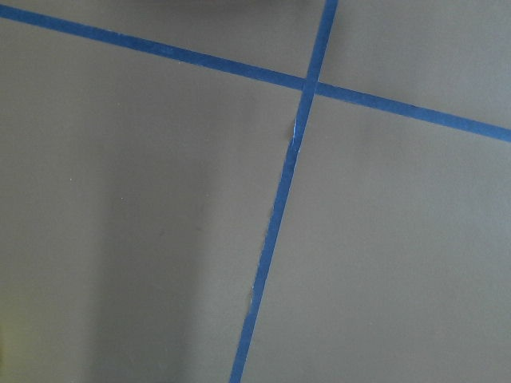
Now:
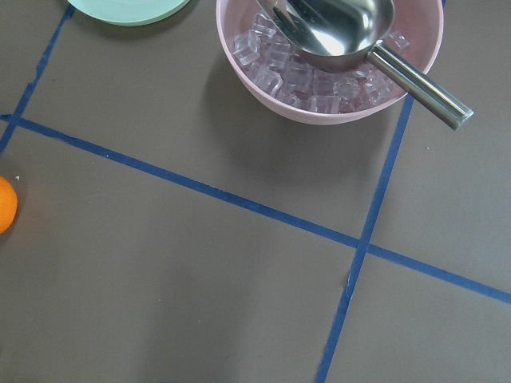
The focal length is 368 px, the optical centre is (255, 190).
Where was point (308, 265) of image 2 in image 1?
[244, 118]
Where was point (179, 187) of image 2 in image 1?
[67, 36]
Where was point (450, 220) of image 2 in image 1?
[421, 40]
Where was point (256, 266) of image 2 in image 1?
[180, 127]
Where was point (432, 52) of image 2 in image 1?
out of view
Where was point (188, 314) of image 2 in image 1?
[107, 192]
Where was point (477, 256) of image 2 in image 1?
[454, 83]
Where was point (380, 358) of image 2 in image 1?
[337, 216]
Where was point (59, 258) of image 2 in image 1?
out of view
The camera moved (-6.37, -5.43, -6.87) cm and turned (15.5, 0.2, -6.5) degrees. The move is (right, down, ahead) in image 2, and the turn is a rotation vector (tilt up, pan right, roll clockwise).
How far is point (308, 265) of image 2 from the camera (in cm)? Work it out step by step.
Same point in image 1: (244, 118)
Lens distortion: small
Without the rotation = (244, 118) rotated by (-15.5, -0.2, 6.5) degrees = (245, 217)
Disparity in x = 245 - 308 = -63 px
Pixels from centre = 245 - 255 = -10 px
Depth = (focal length × move right - pixels from centre × move ahead) / disparity = (368 × (-6.37) - (-10) × (-6.87)) / (-63) = (-2344.16 - 68.7) / (-63) = -2412.86 / (-63) = 38.3 cm
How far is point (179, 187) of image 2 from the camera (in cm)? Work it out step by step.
Same point in image 1: (67, 36)
Lens distortion: small
Without the rotation = (67, 36) rotated by (-15.5, -0.2, 6.5) degrees = (92, 125)
Disparity in x = 92 - 179 = -87 px
Pixels from centre = 92 - 255 = -163 px
Depth = (focal length × move right - pixels from centre × move ahead) / disparity = (368 × (-6.37) - (-163) × (-6.87)) / (-87) = (-2344.16 - 1119.81) / (-87) = -3463.97 / (-87) = 39.8 cm
